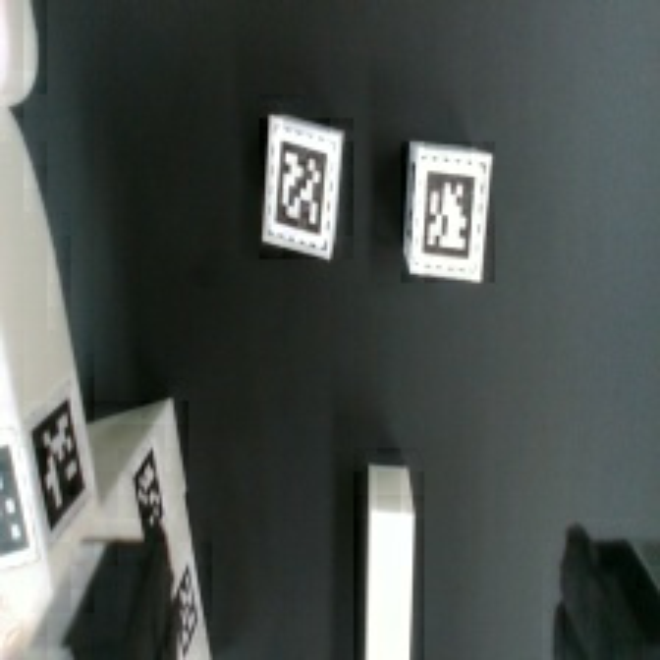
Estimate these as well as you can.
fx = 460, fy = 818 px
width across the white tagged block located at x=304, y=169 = 31 mm
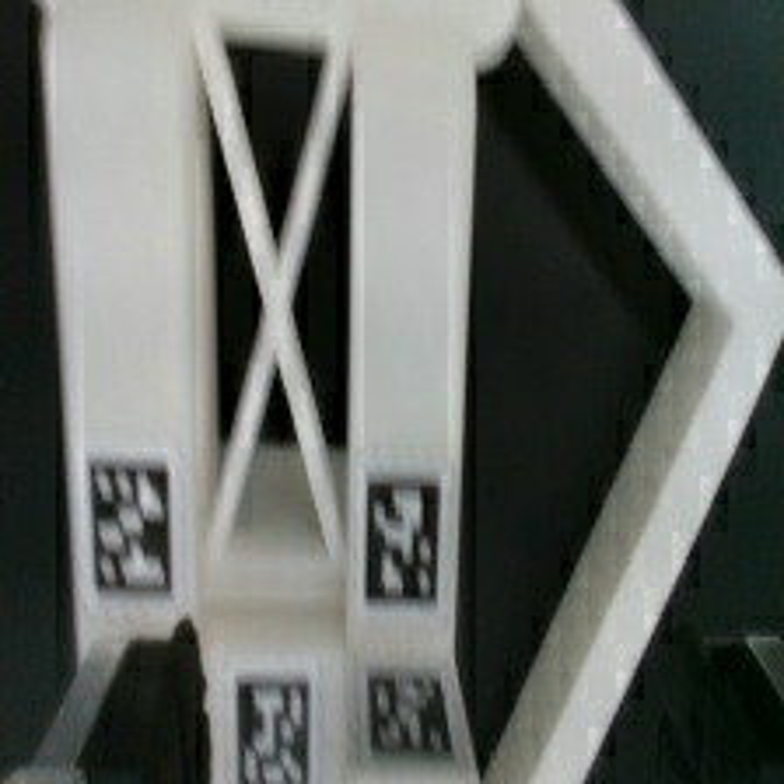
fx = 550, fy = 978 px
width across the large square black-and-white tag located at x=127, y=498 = 19 mm
